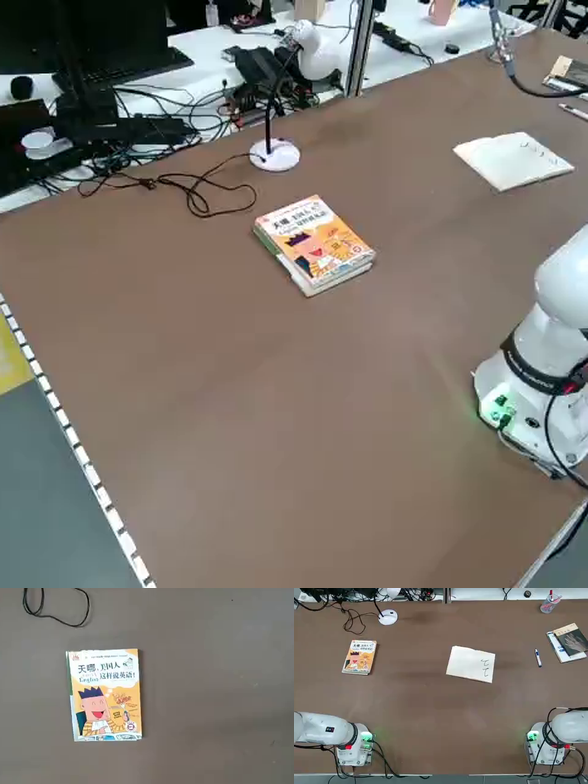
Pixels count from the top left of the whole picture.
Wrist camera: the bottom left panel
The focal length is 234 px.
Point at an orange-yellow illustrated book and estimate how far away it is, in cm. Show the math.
Pixel: (105, 694)
Endpoints: (102, 650), (107, 740)
Apparent size = sqrt((107 - 102)^2 + (740 - 650)^2) = 90 px
Physical size: about 23.0 cm
Depth = focal length * physical size / apparent size = 234 * 23.0 / 90 = 59.8 cm
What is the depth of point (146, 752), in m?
0.655
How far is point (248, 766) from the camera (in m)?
0.664
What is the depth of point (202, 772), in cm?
66.8
